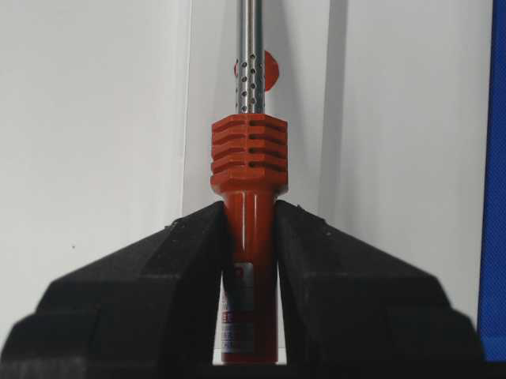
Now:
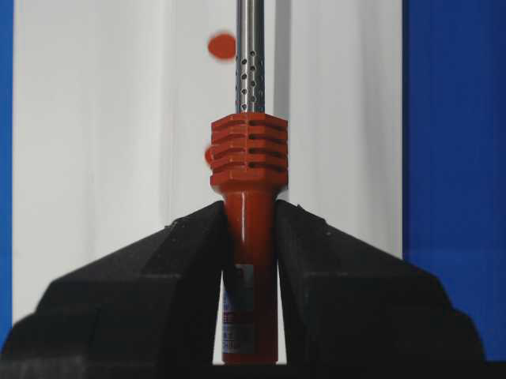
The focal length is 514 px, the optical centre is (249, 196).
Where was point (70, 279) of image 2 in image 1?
on the gripper
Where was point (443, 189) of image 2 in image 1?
out of view
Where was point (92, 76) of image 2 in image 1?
[77, 108]
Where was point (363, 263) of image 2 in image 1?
on the gripper
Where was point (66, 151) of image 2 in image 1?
[39, 210]
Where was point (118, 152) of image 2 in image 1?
[110, 212]
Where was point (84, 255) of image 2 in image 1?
hidden
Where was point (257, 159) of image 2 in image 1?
moved
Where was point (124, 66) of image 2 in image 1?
[120, 95]
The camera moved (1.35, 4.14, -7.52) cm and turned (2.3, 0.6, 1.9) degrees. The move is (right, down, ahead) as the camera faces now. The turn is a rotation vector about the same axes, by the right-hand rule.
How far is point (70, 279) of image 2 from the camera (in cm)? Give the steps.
Same point in image 1: it moves with the camera, so can't triangulate
Estimated depth ≈ 8.2 cm
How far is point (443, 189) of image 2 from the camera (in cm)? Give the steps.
Same point in image 1: out of view, so can't triangulate
Estimated depth ≈ 32.7 cm
